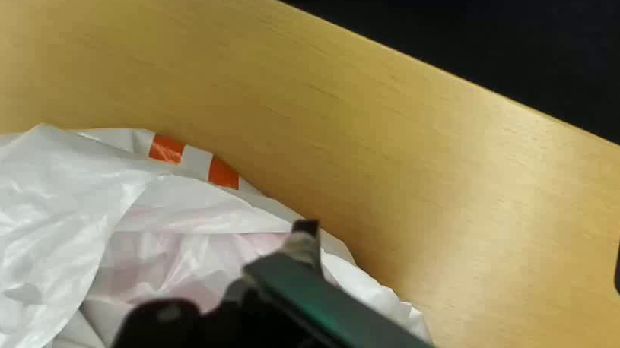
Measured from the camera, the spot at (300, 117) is 437 millimetres away.
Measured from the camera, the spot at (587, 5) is 1165 millimetres away.
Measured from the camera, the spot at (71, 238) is 368 millimetres away.
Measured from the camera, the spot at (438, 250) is 449 millimetres away.
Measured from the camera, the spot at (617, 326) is 443 millimetres away.
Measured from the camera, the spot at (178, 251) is 464 millimetres away.
